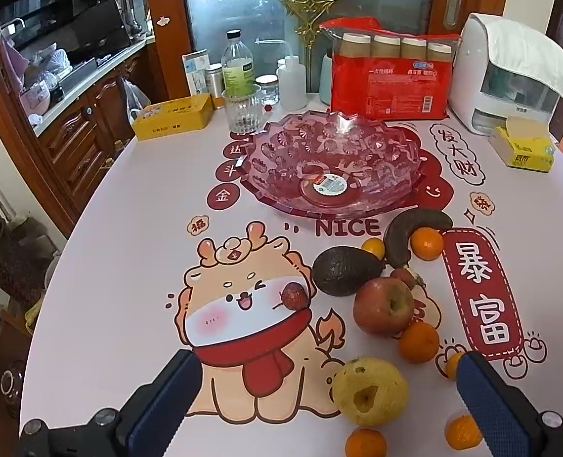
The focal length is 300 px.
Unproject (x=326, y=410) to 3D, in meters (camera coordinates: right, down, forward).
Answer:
(0.042, 0.184, 0.266)

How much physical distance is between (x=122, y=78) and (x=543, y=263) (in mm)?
2143

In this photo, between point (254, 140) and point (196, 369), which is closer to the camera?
point (196, 369)

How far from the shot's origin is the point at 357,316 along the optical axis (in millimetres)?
300

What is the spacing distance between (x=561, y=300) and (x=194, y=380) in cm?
49.4

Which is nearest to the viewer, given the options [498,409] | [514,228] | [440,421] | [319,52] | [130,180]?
[498,409]

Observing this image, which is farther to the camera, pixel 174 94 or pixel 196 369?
pixel 174 94

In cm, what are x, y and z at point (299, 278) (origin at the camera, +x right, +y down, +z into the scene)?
(2.2, 6.2, 37.6)

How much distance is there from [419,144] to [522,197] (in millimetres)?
235

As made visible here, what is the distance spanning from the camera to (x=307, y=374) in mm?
294

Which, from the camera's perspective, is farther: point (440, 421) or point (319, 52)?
point (319, 52)

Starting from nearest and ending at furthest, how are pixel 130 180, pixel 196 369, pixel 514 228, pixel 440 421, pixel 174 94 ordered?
pixel 196 369 → pixel 440 421 → pixel 514 228 → pixel 130 180 → pixel 174 94

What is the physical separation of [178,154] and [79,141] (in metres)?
1.132

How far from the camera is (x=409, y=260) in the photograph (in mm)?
376

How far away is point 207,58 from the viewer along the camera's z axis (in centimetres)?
68.1

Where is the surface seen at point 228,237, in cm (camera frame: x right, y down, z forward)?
(-7.6, 1.2, 43.1)

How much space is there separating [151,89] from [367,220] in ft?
6.938

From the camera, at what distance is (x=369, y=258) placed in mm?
334

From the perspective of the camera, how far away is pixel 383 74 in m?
0.535

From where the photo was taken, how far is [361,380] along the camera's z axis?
234 millimetres

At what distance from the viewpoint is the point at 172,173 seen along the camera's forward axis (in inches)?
21.81

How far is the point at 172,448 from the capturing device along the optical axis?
248 mm

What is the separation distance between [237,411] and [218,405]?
0.022m
